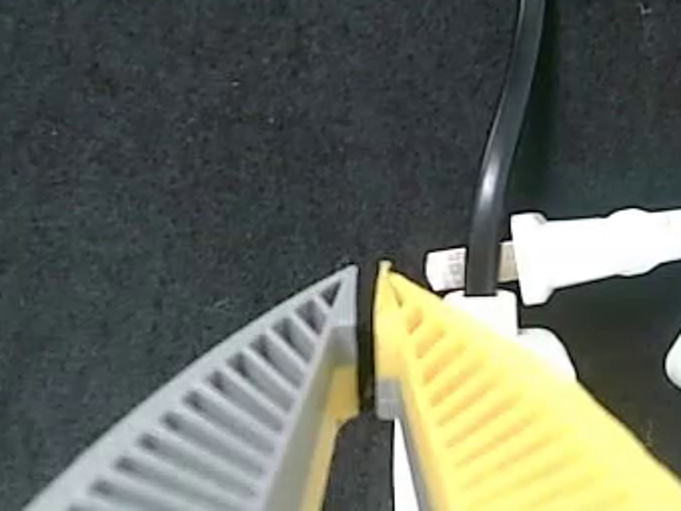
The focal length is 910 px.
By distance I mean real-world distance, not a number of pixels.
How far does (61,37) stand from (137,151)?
2.5 cm

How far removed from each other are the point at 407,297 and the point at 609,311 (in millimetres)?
48

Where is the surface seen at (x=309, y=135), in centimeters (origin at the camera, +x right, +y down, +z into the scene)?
(-0.6, -2.1, 16.2)

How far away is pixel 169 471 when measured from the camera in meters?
0.094

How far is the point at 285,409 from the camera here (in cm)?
10.5

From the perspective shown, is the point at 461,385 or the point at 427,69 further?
the point at 427,69

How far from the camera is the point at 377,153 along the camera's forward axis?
161 mm

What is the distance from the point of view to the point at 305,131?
162mm

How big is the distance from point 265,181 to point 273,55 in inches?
0.89

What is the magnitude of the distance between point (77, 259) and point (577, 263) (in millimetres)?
88

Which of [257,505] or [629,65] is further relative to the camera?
[629,65]

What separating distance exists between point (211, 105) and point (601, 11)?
72mm

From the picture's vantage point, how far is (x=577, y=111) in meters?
0.157

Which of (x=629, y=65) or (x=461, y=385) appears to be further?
(x=629, y=65)

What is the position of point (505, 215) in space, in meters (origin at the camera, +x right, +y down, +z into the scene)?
(0.029, -0.007, 0.159)

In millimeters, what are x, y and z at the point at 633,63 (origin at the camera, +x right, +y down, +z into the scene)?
(52, -34, 155)

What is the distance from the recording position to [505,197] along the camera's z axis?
158 mm

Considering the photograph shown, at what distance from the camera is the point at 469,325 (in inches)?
4.71

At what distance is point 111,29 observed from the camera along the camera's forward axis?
0.542 feet

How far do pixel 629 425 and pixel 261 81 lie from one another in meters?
0.088

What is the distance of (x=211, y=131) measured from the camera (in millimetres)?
164
